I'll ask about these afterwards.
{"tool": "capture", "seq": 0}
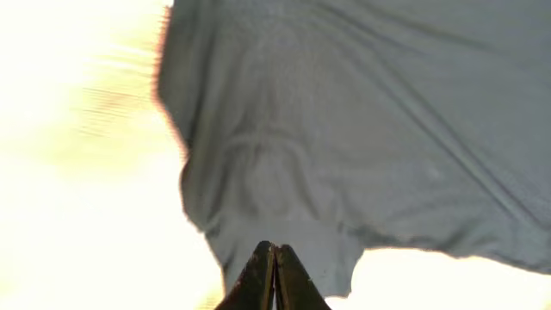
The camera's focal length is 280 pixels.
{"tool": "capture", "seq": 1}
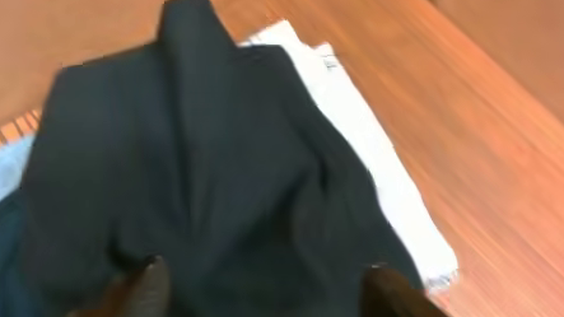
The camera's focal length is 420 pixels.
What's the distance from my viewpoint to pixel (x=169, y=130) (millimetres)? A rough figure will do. about 262 mm
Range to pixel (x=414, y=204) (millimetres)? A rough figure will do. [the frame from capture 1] about 302 mm
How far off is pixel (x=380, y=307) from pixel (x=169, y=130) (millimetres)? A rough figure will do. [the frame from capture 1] about 205 mm
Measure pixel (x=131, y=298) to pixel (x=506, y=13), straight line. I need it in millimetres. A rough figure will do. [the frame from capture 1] about 424 mm
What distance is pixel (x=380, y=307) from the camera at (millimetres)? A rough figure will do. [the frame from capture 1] about 84 mm
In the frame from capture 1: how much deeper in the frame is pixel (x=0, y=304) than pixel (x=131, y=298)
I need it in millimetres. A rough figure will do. about 137 mm
